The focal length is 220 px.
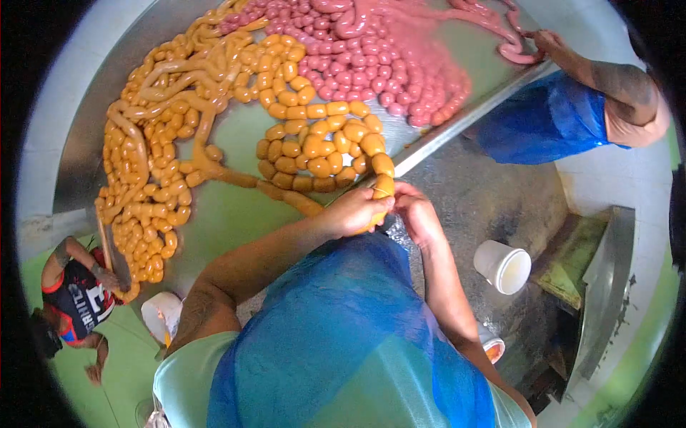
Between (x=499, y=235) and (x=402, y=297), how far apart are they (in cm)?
160.0

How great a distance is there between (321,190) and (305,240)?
19.2 centimetres

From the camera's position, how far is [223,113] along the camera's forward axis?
0.472m

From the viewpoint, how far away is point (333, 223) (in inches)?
12.32

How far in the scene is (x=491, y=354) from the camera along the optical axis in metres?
1.337

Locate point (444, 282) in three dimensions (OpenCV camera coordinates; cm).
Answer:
(16.9, 11.7, 36.8)

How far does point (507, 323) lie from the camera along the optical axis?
1613 mm

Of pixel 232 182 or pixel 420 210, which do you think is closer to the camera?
pixel 420 210

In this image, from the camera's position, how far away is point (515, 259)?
1.100m

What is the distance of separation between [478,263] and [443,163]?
2.484ft

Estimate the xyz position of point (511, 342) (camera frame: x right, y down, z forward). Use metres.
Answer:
(1.744, 1.357, 1.645)

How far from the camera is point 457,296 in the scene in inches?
14.20

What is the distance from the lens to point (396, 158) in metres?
0.534

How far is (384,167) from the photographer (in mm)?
407

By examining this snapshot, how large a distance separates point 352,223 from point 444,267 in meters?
0.194

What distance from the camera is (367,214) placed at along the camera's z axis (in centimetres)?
32.8

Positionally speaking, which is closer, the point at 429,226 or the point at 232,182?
the point at 429,226

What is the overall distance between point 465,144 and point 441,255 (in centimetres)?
123.2

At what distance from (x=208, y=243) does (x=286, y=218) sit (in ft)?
0.879

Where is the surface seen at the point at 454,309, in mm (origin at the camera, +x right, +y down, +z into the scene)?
(191, 169, 355)
